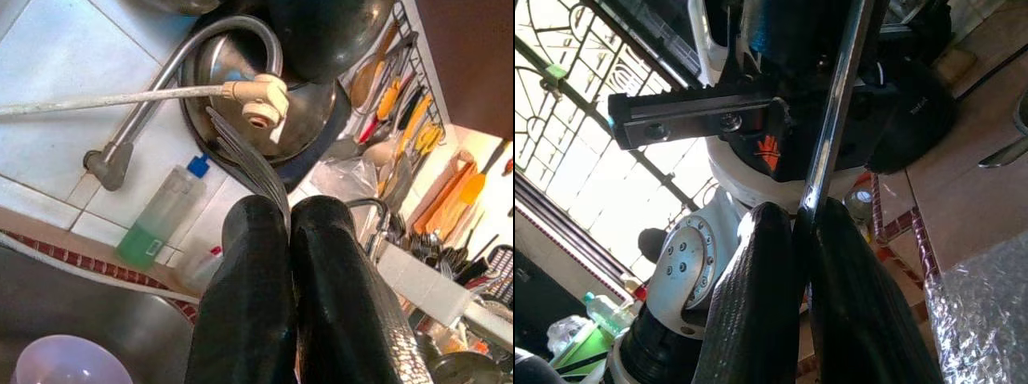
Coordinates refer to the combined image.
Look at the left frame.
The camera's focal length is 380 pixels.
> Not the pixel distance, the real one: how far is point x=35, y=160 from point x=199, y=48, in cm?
The direct distance between point x=35, y=160 and point x=199, y=48 works out to 25.6 cm.
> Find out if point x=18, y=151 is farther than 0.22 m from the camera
yes
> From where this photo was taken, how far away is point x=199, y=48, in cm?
Relative to the camera, point x=199, y=48 sits at a depth of 51.0 cm.
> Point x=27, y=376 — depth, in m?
Looking through the camera, point x=27, y=376 is about 0.397 m away.
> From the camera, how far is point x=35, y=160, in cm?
Along the camera's viewing axis, point x=35, y=160 is 47.0 cm out.
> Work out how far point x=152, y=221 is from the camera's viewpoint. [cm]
The distance between the lens and point x=152, y=221 is 57.1 cm.
